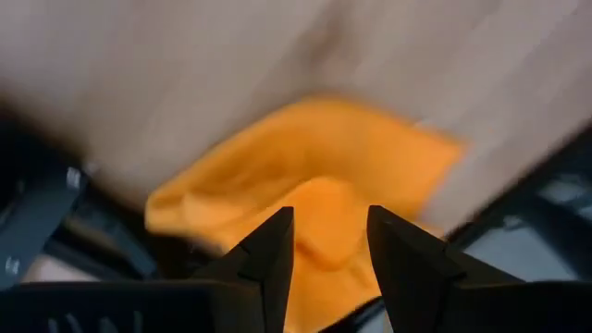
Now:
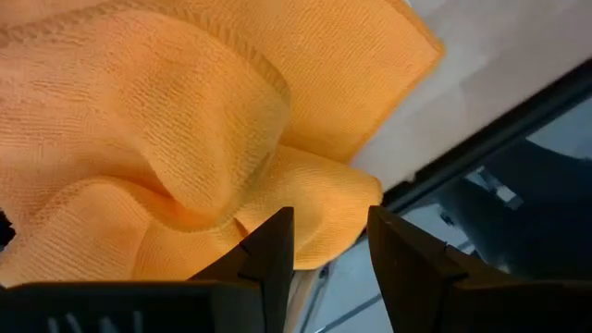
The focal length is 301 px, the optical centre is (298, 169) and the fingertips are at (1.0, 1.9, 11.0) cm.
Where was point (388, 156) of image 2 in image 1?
[443, 210]
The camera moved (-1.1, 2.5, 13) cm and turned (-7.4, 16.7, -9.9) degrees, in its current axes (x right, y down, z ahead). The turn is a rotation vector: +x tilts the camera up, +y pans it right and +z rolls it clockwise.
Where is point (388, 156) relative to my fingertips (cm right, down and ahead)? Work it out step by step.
Match in image 1: (443, 210)
Lens distortion: small
Corrected for the turn = (443, 210) rotated by (7.4, -16.7, 9.9) degrees = (340, 184)
Parallax in x = 340 - 388 = -48 px
Pixels from centre = 340 - 298 = 42 px
Depth = (focal length * move right - pixels from centre * move ahead) / parallax = (301 * (-1.1) - 42 * 13) / (-48) = (-331.1 - 546) / (-48) = -877.1 / (-48) = 18.3 cm
Right of the camera = (x - centre x) * depth / focal length = (388 - 298) * 18.3 / 301 = 5.5 cm
Down from the camera = (y - centre y) * depth / focal length = (156 - 169) * 18.3 / 301 = -0.8 cm
From the fingertips = (right, down, depth) - fingertips = (5.5, -0.8, 18.3) - (1.0, 1.9, 11.0) = (4.5, -2.7, 7.3) cm
Would the fingertips close on that exact spot? no
